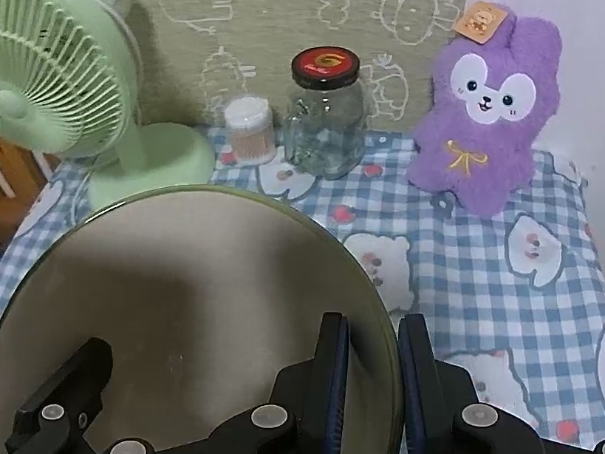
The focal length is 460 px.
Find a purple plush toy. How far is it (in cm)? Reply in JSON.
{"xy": [493, 90], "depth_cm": 43.6}
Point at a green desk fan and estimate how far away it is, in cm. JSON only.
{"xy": [42, 46], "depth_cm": 26.2}
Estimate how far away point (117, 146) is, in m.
0.476
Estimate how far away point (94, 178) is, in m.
0.503
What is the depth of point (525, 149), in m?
0.468
